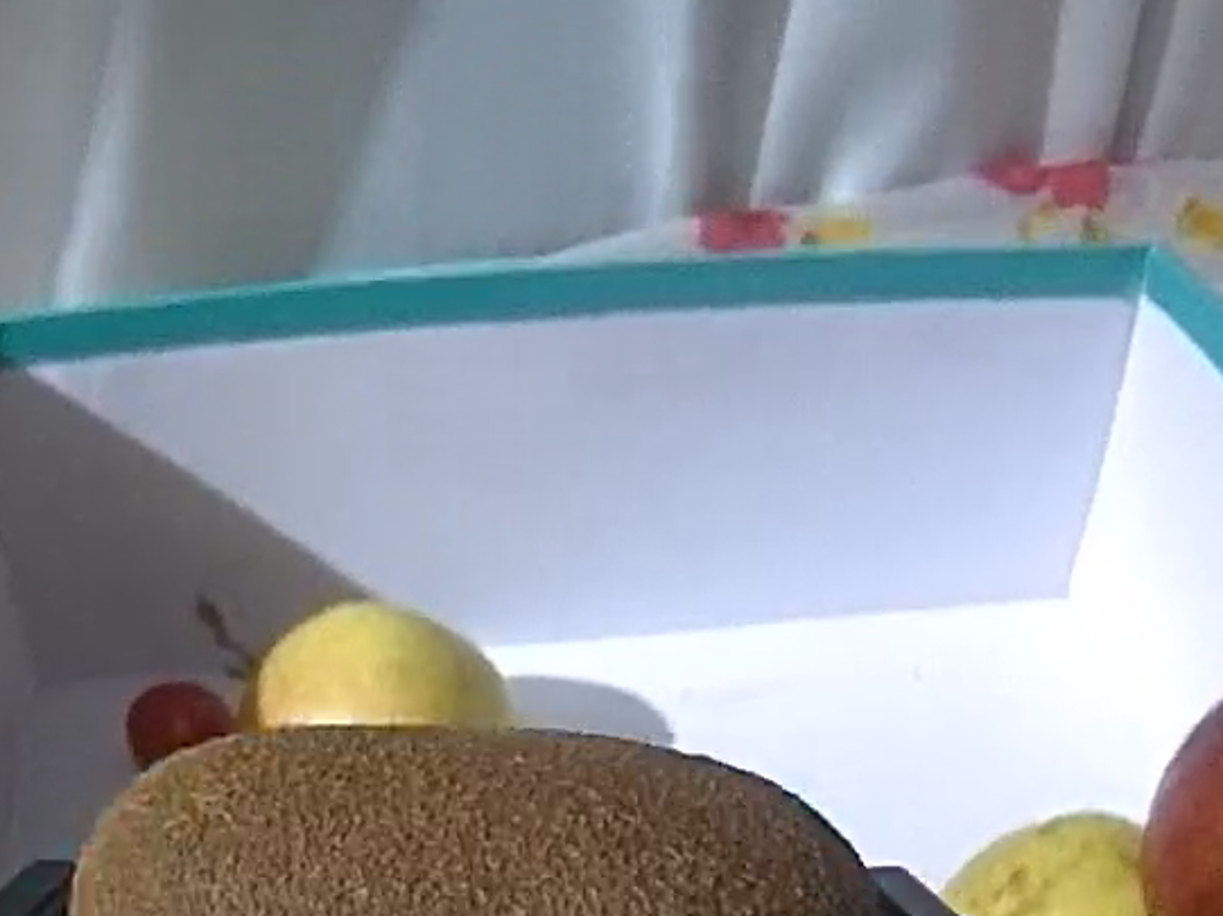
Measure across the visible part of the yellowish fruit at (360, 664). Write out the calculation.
Real size ~ 4.9 cm
Edge pixels: (258, 665), (491, 663)
Size in the image = sqrt((491 - 258)**2 + (665 - 663)**2) = 233 px
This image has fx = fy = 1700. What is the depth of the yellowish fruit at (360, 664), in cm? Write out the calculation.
Depth = focal length * real size / size in the image = 1700 * 4.9 / 233 = 35.8 cm
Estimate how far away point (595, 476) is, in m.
0.403
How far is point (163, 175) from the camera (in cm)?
54.0
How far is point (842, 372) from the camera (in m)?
0.394
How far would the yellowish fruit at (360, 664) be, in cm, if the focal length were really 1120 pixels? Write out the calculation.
Depth = focal length * real size / size in the image = 1120 * 4.9 / 233 = 23.6 cm
